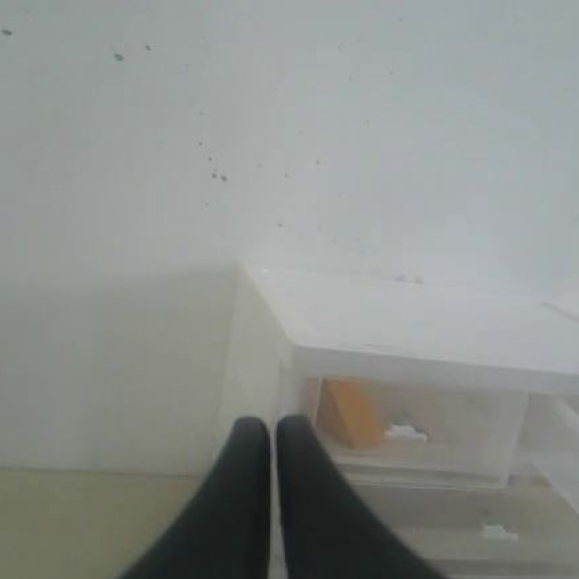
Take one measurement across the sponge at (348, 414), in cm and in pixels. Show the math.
True size ≈ 4.5 cm
Edge pixels: (317, 414), (377, 414)
Size in the image = 377 − 317 = 60 px
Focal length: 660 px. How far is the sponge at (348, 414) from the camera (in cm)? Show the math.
Depth = focal length × true size ÷ size in the image = 660 × 4.5 ÷ 60 = 49.5 cm
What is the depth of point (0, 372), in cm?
65.3
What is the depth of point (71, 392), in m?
0.670
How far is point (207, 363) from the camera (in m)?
0.687
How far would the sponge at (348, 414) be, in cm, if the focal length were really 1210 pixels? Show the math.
Depth = focal length × true size ÷ size in the image = 1210 × 4.5 ÷ 60 = 90.8 cm
